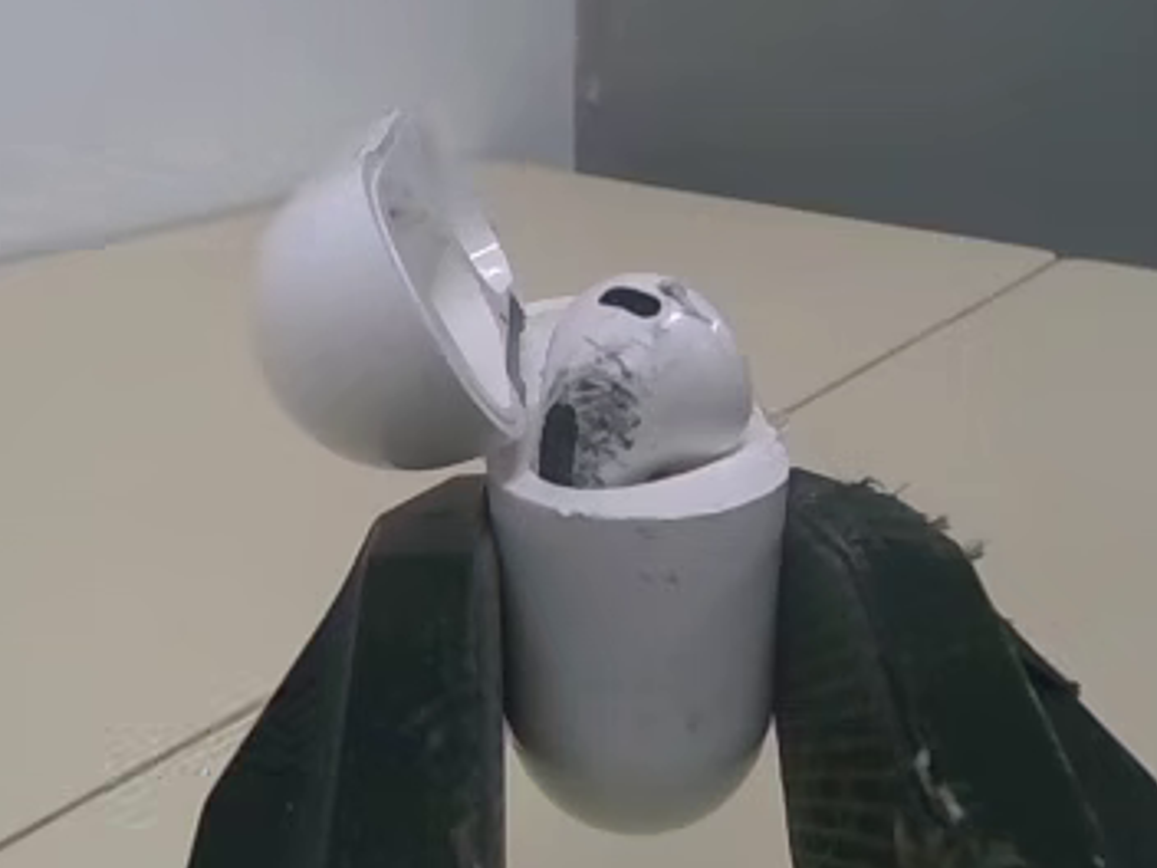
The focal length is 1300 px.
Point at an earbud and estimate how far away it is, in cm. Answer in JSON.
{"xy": [645, 383], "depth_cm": 8.0}
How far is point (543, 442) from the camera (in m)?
0.081
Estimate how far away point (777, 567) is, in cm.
8.2
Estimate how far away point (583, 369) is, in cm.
8.0
